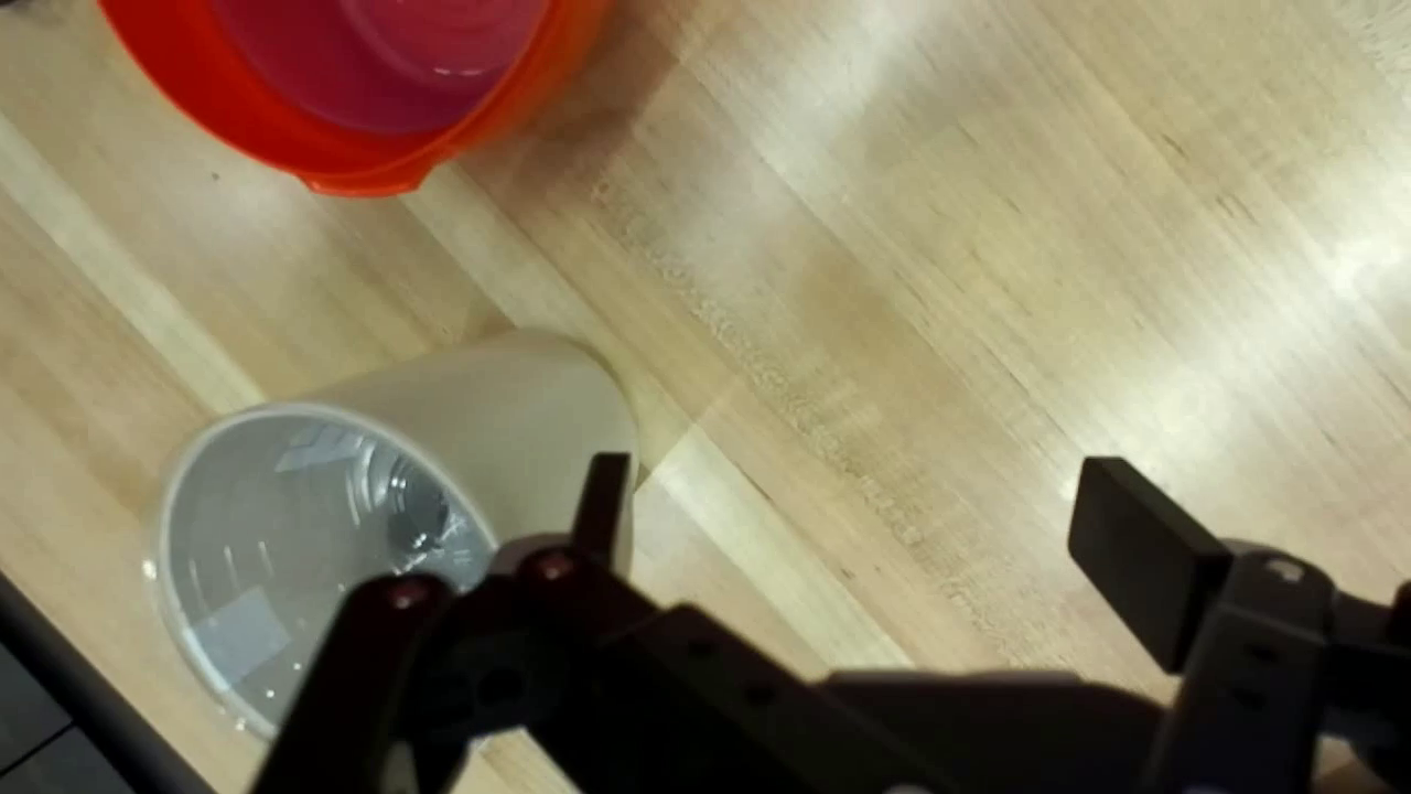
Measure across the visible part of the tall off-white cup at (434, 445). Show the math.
Actual size ≈ 14.2 cm
Endpoints: (170, 628), (578, 347)
Size in the image = √((578 − 170)² + (628 − 347)²) = 495 px
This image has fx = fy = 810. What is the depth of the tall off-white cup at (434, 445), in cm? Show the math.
Distance = focal length × actual size / size in the image = 810 × 14.2 / 495 = 23.2 cm
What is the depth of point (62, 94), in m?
0.314
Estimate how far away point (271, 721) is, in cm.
21.1
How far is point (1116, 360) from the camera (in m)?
0.249
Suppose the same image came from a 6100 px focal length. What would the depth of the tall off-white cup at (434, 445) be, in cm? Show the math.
Distance = focal length × actual size / size in the image = 6100 × 14.2 / 495 = 175.0 cm
